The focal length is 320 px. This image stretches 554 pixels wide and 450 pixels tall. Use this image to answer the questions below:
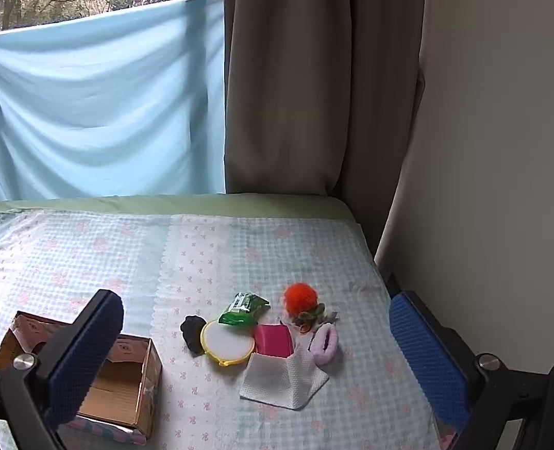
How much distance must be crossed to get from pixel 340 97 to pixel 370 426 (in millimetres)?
815

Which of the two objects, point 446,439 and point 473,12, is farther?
point 473,12

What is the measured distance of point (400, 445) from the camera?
43.7cm

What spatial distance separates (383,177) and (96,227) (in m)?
0.908

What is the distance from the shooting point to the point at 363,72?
0.804 metres

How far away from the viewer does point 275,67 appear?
2.583 feet

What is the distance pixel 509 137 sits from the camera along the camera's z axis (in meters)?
0.487

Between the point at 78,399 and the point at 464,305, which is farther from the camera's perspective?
the point at 464,305

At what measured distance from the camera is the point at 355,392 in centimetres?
53.3

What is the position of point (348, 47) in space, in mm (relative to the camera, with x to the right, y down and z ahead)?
(206, -483, 761)

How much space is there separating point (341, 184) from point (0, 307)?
1.104 meters

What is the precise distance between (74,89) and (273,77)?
2.474ft

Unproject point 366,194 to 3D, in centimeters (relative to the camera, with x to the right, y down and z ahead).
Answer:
(29.7, -9.8, 102.5)

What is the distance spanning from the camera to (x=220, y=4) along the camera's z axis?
2.745ft

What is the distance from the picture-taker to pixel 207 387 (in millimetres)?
533

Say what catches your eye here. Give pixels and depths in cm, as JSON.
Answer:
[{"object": "pink pouch", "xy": [273, 339], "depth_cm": 58.5}, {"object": "empty cardboard box", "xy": [120, 388], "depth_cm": 49.6}, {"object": "orange pompom", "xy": [299, 298], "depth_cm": 65.0}, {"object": "lilac scrunchie", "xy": [324, 344], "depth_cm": 57.8}, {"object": "green packet", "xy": [244, 308], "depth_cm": 62.6}, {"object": "white folded cloth", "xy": [282, 380], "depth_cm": 55.2}]

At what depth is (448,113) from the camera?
684mm
